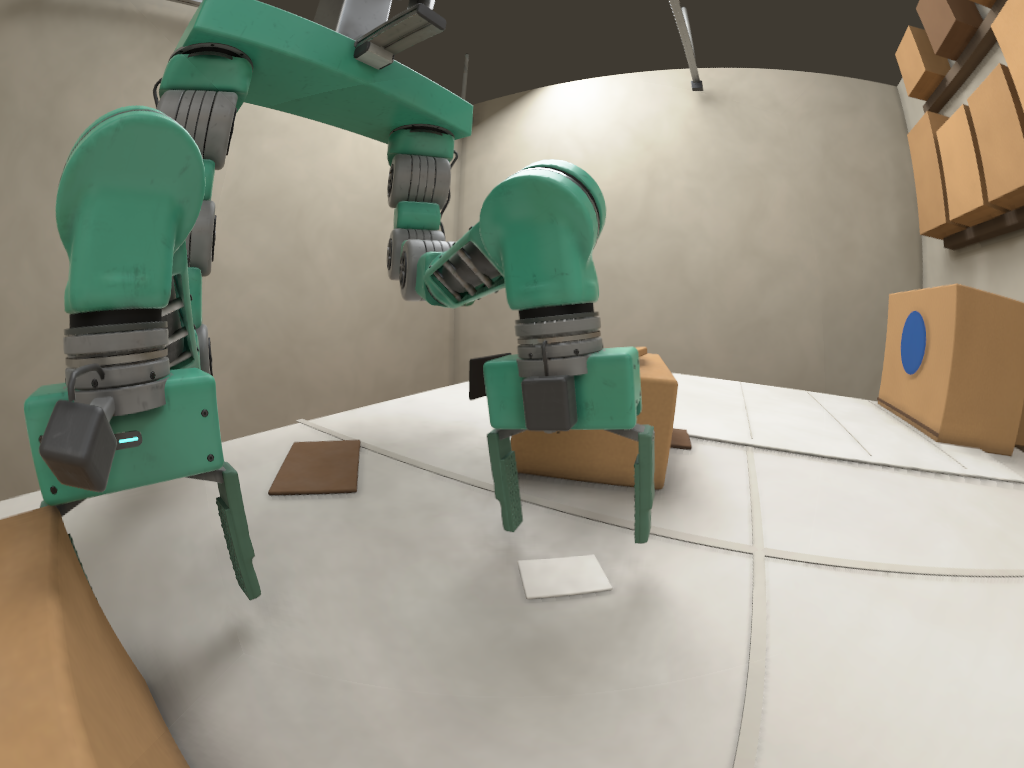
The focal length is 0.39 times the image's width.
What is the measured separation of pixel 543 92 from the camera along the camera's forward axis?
7.623 feet

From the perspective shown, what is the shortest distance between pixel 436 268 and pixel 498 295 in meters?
2.398

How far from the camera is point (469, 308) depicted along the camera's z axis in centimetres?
291.6

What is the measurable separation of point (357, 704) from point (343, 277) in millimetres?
2243

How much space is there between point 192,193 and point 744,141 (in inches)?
102.22

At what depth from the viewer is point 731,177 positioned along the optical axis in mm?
1854

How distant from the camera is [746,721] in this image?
139mm

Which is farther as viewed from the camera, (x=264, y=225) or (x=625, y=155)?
(x=625, y=155)

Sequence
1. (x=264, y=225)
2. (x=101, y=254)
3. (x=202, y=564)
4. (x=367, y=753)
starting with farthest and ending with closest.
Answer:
1. (x=264, y=225)
2. (x=202, y=564)
3. (x=367, y=753)
4. (x=101, y=254)

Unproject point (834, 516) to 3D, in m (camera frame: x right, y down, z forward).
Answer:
(0.391, 0.161, 0.352)

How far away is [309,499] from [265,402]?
66.62 inches

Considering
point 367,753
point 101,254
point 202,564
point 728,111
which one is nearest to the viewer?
point 101,254

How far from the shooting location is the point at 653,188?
2107 mm

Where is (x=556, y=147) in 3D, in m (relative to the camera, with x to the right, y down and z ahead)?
(0.302, -1.605, 2.364)

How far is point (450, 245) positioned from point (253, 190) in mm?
1623

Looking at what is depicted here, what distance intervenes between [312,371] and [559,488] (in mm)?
1911

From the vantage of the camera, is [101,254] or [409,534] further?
[409,534]

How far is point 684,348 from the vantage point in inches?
85.98

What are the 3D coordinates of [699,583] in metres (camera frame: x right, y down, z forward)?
(0.157, 0.167, 0.279)

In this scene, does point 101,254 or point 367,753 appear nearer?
point 101,254

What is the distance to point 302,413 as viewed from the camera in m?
1.955

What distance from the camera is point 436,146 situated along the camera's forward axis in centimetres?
70.4

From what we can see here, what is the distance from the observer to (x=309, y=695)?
16.0 cm
